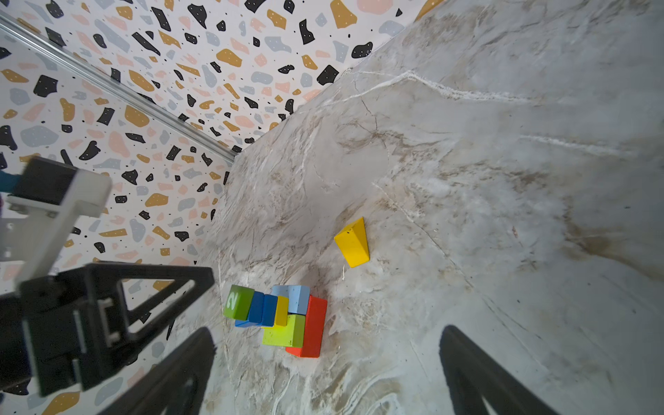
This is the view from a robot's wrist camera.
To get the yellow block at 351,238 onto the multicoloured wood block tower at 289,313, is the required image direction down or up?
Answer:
Down.
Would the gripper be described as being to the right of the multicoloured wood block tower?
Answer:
Yes.
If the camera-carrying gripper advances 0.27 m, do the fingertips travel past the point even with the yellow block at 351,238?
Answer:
Yes.
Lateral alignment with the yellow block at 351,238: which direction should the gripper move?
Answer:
Right.
